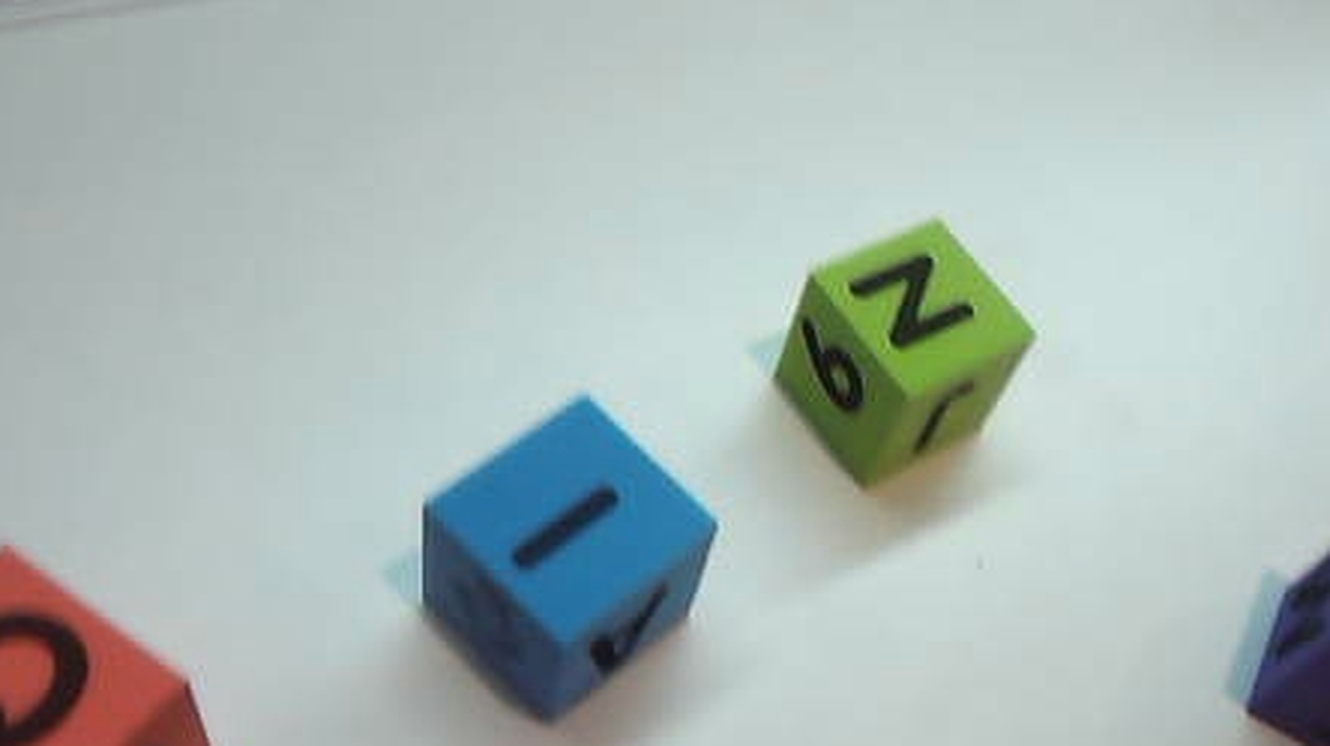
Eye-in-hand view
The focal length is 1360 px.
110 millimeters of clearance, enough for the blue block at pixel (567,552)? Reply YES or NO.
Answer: YES.
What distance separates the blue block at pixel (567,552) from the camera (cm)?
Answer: Around 32.2 centimeters.
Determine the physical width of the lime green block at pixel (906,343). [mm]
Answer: Around 68 millimeters.
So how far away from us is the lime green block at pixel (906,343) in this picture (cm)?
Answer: Around 38.3 centimeters.
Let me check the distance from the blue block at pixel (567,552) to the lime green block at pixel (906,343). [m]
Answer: Around 0.117 meters.
